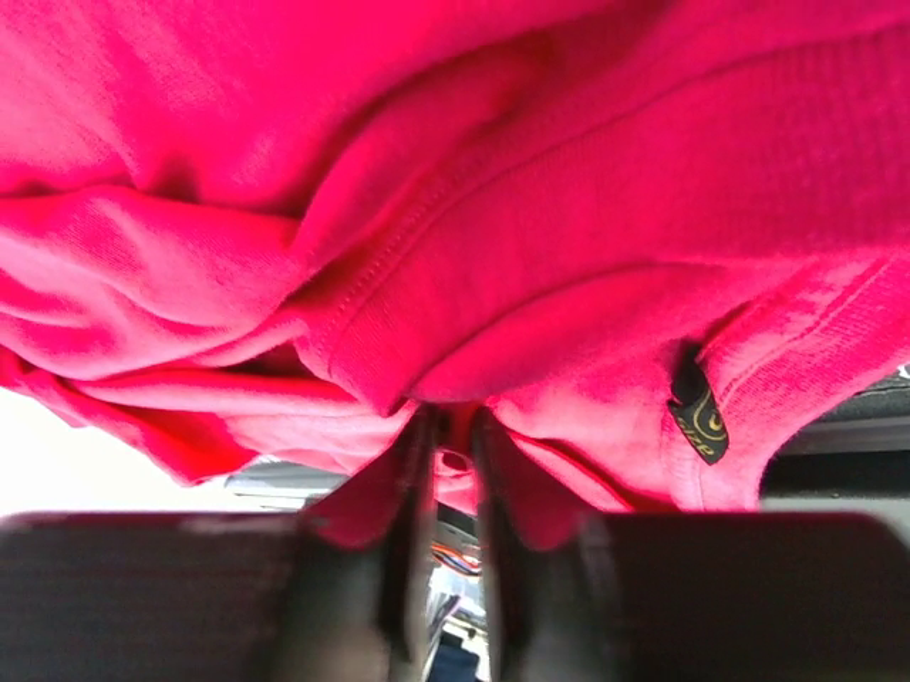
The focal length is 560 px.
(1) Relative to the small black tag, tell me if the red cloth at (292,220) is right or left in the image.
Solution: Left.
(2) To drag the red cloth at (292,220) across to the small black tag, does it go up or down in the image?
Solution: Down.
